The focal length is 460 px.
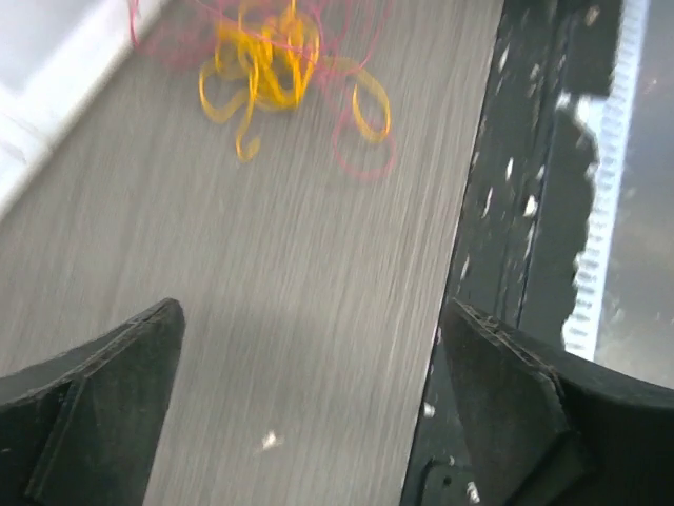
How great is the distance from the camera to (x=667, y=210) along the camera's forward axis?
38.1 centimetres

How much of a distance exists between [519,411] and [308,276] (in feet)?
0.79

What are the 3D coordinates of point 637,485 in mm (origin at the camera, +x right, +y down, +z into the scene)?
(42, 32, 63)

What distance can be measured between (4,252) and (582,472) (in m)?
0.34

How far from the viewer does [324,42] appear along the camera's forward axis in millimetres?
351

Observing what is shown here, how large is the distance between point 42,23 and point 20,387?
33.7cm

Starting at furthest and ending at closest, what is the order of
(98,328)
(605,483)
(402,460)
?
(402,460)
(98,328)
(605,483)

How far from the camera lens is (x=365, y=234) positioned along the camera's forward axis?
0.34 m

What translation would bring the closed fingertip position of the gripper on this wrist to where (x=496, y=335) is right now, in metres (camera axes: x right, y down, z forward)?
(0.045, 0.001, -0.039)

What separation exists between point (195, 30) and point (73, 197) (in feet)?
0.50

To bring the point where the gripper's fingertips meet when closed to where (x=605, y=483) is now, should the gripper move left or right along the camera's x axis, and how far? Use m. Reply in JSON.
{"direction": "right", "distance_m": 0.046}

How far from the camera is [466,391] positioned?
12.9 cm

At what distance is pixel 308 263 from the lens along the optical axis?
329 mm

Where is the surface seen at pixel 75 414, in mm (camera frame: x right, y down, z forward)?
(-47, 29, 81)

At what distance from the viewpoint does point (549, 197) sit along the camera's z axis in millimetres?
364

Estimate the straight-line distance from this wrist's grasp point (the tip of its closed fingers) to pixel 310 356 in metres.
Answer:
0.18

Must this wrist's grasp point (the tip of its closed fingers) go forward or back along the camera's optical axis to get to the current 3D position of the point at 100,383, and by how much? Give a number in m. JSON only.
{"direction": "back", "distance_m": 0.059}

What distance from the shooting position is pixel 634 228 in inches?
14.71

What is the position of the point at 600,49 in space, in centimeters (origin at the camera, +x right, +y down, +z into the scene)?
(22.5, -17.4, 38.9)

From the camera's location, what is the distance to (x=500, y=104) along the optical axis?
14.53 inches

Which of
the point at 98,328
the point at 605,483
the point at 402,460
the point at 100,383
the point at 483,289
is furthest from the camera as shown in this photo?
the point at 483,289

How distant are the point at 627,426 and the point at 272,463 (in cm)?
28.6

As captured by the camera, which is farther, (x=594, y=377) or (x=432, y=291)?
(x=432, y=291)

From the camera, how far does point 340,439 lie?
318 millimetres

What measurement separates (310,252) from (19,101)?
0.20m

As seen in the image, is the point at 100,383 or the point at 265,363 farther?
the point at 265,363
